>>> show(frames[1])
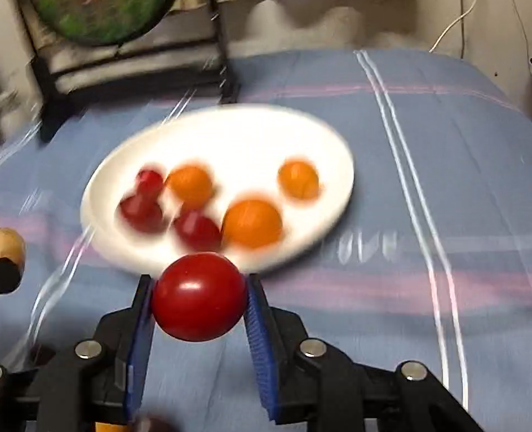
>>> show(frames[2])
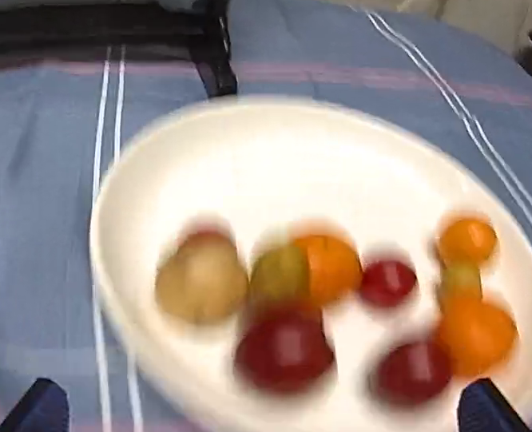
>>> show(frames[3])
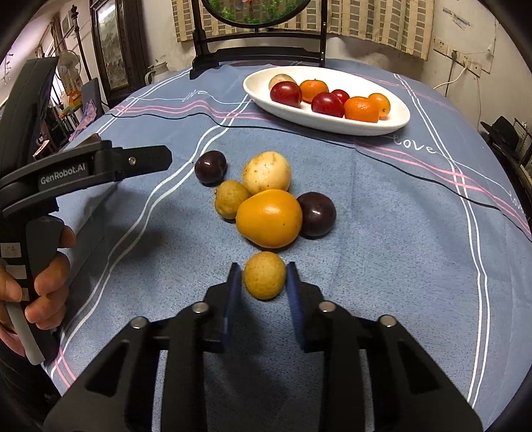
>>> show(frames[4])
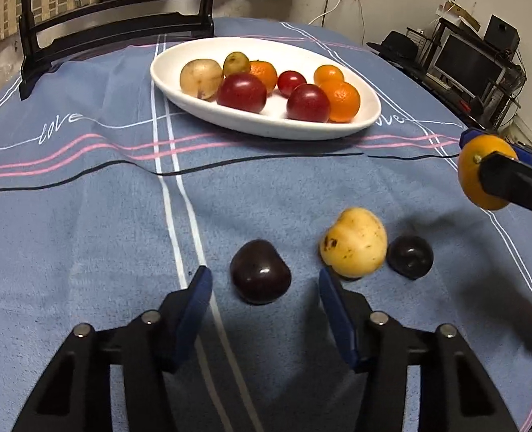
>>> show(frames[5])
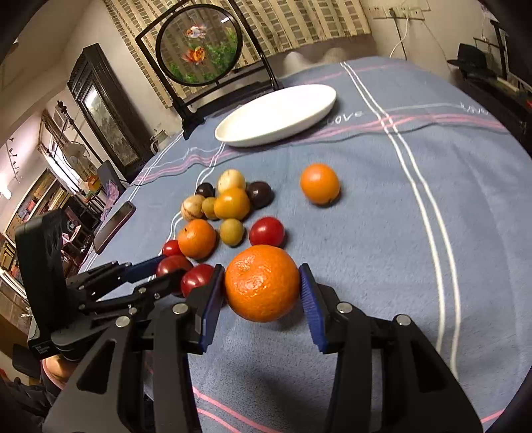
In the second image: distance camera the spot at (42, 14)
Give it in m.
0.344 m or so.

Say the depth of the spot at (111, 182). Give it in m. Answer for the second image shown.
0.239 m from the camera.

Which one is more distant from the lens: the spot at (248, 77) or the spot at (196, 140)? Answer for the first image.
Probably the spot at (248, 77).

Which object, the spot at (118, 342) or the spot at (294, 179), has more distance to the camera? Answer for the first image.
That's the spot at (294, 179).

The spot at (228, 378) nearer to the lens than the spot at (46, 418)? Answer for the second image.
no

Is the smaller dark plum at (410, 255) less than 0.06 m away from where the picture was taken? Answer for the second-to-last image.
no

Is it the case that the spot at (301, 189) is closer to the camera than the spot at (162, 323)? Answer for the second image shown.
no

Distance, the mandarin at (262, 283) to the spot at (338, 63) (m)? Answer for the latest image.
That's roughly 0.747 m.

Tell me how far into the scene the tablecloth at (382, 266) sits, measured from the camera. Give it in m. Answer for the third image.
0.123 m or so.

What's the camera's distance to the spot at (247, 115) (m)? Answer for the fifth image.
0.445 m or so.

